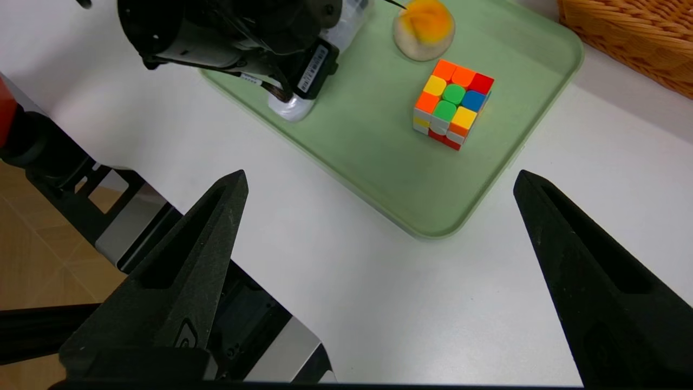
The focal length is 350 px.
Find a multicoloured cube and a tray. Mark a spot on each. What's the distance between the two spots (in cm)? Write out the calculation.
Multicoloured cube: pixel (456, 93), depth ~ 32.3 cm
Tray: pixel (424, 182), depth ~ 36.8 cm
Difference across the image ~ 8.2 cm
Depth difference = 36.8 - 32.3 = 4.5 cm
Straight-line distance = sqrt(difference across the image**2 + depth difference**2) = sqrt(8.2**2 + 4.5**2) = 9.4 cm
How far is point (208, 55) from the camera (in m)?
0.246
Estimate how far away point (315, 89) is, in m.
0.301
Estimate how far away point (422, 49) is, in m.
0.375
